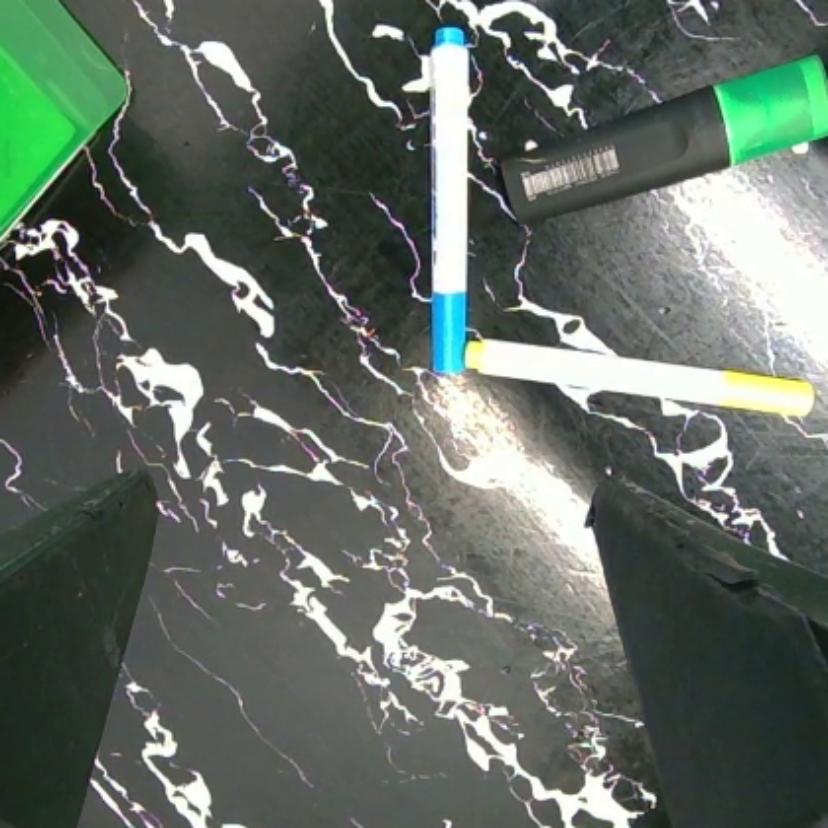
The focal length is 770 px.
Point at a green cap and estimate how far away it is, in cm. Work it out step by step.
Pixel: (773, 109)
Edges: (764, 72), (786, 146)
Size in pixels = sqrt((786 - 764)**2 + (146 - 72)**2) = 77 px
Physical size ~ 2.5 cm
Distance = focal length * physical size / size in pixels = 770 * 2.5 / 77 = 25.0 cm
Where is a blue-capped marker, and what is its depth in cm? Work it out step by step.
Pixel: (450, 58)
Edges: (449, 28), (449, 371)
Size in pixels = 371 - 28 = 343 px
Physical size ~ 12.1 cm
Distance = focal length * physical size / size in pixels = 770 * 12.1 / 343 = 27.2 cm
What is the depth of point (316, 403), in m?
0.314
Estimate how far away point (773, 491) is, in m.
0.284
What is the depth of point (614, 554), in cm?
13.9
